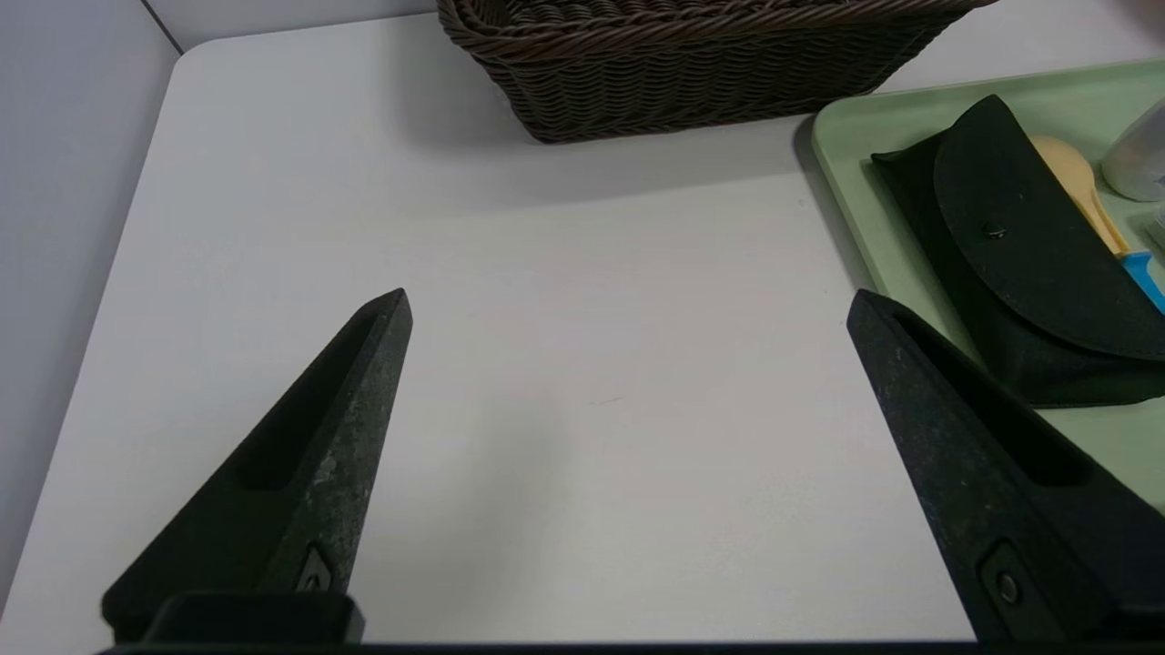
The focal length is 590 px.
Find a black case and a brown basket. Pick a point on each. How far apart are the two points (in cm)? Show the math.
Black case: pixel (1061, 319), depth ≈ 26.1 cm
Brown basket: pixel (608, 66), depth ≈ 30.0 cm
Difference across the image ≈ 24.0 cm
Depth difference = 30.0 − 26.1 = 3.9 cm
Straight-line distance = √(difference across the image² + depth difference²) = √(24.0² + 3.9²) = 24.3 cm
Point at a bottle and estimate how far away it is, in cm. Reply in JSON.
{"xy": [1134, 160], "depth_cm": 31.1}
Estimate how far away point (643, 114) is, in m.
0.352
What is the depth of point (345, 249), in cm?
34.4
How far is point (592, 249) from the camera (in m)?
0.335
